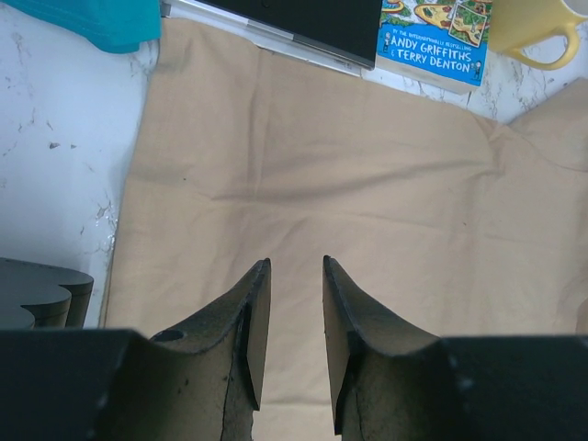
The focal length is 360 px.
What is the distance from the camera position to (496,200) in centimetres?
44.0

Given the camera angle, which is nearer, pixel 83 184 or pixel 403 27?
pixel 83 184

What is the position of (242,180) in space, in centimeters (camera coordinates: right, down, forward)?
(-5.5, -4.0, 34.9)

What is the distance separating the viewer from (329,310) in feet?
0.407

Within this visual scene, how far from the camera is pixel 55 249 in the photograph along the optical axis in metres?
0.303

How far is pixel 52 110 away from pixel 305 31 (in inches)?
9.09

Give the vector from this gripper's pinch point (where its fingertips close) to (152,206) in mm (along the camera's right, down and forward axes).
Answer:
(-131, -33, 176)

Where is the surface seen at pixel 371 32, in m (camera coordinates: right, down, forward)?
(0.071, -0.187, 0.354)

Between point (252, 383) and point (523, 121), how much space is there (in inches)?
19.40

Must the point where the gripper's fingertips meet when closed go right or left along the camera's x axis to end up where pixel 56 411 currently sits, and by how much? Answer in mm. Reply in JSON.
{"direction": "left", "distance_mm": 19}

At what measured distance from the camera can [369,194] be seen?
390 millimetres

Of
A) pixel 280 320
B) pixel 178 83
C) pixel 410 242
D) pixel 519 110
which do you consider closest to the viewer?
pixel 178 83

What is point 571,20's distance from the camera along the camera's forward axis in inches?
13.58

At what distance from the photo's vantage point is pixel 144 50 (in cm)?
32.2

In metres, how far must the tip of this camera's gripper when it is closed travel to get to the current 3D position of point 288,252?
0.216

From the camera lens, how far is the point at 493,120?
0.437 meters

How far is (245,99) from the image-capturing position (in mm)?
348

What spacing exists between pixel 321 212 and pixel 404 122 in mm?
141

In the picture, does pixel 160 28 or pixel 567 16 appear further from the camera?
pixel 567 16

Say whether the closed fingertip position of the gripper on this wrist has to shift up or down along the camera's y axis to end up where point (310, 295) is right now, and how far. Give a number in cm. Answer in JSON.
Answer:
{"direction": "down", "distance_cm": 5.7}

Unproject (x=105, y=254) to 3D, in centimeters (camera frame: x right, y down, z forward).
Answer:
(-17.1, 2.9, 31.6)

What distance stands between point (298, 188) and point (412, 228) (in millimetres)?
140

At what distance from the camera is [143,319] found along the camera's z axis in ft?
1.066

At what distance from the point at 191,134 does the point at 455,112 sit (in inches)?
11.82

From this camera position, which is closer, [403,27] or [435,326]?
[403,27]

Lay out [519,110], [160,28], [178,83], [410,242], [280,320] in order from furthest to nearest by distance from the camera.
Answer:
[519,110] → [410,242] → [280,320] → [178,83] → [160,28]

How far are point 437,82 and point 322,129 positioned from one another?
147mm
